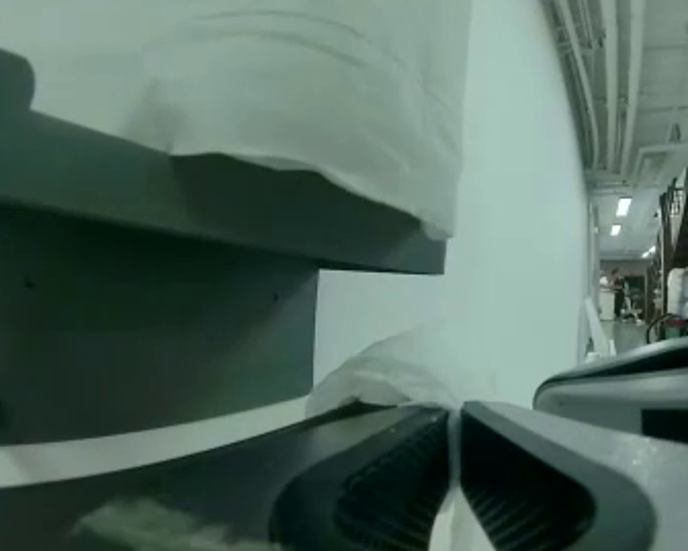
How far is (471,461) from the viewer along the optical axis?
9.5 centimetres

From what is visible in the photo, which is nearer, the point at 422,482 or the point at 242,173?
the point at 242,173

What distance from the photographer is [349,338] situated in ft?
0.731

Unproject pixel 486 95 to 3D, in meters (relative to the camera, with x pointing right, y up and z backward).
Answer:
(0.211, 0.287, -0.400)

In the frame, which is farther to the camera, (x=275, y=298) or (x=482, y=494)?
(x=275, y=298)

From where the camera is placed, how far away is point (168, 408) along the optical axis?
0.139m

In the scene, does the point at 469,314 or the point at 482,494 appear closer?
the point at 482,494

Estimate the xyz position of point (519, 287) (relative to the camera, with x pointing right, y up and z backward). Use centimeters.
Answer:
(33.3, -3.0, -53.1)

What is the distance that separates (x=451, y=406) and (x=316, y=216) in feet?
0.264

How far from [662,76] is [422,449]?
296.1 cm

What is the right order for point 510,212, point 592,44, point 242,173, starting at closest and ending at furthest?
1. point 242,173
2. point 510,212
3. point 592,44

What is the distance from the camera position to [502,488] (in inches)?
2.96

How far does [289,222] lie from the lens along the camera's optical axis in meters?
0.076

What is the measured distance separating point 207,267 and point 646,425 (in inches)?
7.56

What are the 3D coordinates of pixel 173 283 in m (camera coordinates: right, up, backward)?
(-0.078, -0.005, -0.141)

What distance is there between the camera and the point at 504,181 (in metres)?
0.464

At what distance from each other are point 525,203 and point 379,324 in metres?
0.507

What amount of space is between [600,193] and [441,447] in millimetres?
3982

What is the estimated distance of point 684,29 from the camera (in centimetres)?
79.7

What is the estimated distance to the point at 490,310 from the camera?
1.392 ft

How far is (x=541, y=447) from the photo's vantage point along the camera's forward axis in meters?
0.062

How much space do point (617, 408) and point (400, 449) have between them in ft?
0.247

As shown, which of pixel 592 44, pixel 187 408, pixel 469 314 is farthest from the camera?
pixel 592 44
